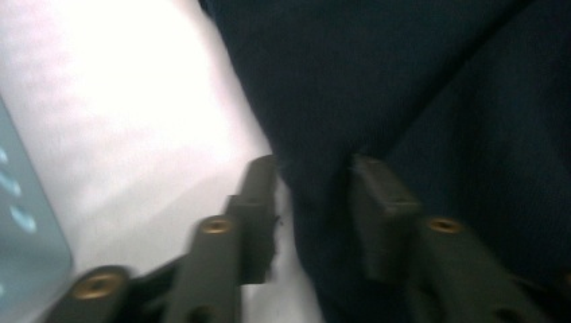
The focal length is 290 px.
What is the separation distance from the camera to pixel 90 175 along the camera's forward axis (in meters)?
0.130

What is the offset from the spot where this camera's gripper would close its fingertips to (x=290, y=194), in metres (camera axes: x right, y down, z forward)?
(-0.008, 0.006, 0.006)

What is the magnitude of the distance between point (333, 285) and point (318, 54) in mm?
107

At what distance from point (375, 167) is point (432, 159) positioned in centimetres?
5.0

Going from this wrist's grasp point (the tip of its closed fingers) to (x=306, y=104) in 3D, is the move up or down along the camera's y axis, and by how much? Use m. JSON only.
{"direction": "up", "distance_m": 0.033}

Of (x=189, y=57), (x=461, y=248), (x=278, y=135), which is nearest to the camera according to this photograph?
(x=461, y=248)

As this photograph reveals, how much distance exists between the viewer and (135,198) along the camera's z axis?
0.414ft

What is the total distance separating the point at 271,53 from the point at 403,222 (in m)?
0.106

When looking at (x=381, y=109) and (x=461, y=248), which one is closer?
(x=461, y=248)

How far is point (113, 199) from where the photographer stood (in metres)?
0.125

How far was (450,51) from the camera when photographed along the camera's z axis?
156 millimetres

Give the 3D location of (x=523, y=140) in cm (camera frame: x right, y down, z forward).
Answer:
(9.9, -0.9, 12.1)

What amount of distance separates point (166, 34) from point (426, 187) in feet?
0.518

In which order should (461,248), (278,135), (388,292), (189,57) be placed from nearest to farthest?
(461,248) < (388,292) < (278,135) < (189,57)

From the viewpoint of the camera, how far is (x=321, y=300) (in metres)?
0.100

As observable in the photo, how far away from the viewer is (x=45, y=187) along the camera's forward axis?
4.98 inches

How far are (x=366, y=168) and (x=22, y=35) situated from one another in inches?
7.68

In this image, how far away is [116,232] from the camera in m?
0.120

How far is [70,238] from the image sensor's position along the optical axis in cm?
11.8

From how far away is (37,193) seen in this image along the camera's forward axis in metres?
0.125

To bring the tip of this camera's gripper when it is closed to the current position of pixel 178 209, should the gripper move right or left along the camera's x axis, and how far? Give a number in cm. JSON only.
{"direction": "left", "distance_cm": 5.6}

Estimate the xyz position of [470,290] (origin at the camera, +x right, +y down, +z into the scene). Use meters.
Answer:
(0.034, 0.024, 0.053)

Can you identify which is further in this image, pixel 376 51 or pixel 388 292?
pixel 376 51

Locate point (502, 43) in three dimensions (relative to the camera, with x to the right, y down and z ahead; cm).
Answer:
(12.2, -6.6, 16.3)

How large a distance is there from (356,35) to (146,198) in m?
0.132

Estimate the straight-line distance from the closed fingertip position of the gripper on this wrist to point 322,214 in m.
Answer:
0.014

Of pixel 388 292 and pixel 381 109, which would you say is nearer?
pixel 388 292
